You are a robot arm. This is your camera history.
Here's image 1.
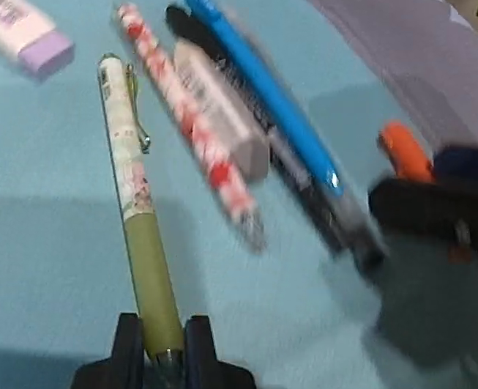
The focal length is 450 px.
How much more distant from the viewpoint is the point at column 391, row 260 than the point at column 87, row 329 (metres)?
around 0.041 m

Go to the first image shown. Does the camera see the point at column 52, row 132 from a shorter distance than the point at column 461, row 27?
yep

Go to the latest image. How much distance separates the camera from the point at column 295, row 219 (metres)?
around 0.160 m

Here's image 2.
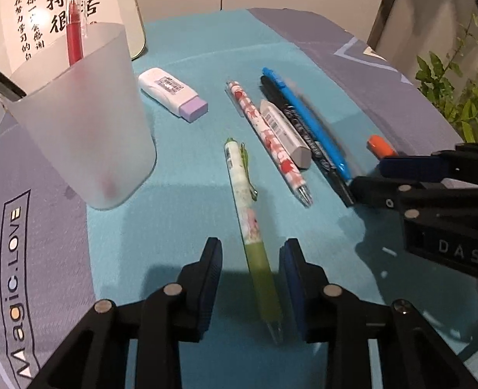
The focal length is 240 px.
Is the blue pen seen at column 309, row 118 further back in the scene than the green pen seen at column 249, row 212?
yep

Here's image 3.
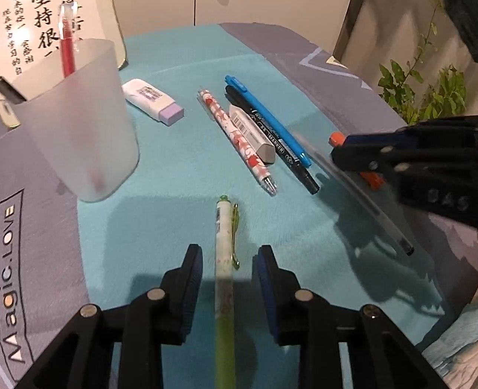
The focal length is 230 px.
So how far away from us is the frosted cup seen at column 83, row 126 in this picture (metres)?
around 0.098 m

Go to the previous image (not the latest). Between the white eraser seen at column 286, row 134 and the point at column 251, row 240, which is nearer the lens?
the point at column 251, row 240

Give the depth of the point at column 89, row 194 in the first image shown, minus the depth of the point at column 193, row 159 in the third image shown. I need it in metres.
-0.030 m

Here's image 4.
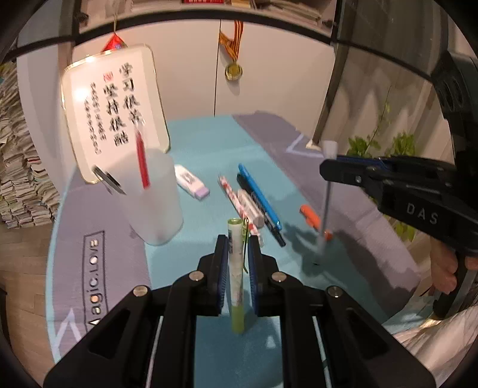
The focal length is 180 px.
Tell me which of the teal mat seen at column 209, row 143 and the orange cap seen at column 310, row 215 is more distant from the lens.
the teal mat

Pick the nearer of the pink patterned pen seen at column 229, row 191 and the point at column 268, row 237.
the point at column 268, row 237

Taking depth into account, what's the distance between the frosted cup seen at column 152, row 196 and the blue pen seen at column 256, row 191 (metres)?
around 0.161 m

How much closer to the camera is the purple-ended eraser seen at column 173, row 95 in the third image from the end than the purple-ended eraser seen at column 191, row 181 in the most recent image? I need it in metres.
0.094 m

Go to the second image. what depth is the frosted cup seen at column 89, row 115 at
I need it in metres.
around 0.087 m

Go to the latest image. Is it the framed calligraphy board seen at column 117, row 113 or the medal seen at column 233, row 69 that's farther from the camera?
the medal

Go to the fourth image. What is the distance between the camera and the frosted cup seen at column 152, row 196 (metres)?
around 0.157 m

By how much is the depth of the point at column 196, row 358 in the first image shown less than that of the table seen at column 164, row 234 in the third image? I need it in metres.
0.044 m

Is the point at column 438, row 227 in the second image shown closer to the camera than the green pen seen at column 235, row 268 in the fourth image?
yep

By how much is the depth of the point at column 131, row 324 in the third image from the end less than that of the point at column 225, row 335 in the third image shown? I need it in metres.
0.038 m

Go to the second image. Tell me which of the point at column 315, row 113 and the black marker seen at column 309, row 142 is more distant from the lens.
the point at column 315, row 113

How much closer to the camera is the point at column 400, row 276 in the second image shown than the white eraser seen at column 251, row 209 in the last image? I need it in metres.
0.124 m

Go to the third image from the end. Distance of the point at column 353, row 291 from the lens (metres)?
around 0.117 m

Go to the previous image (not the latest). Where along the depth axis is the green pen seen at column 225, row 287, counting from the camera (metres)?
around 0.118 m

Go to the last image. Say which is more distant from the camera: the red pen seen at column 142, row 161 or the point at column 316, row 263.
the point at column 316, row 263

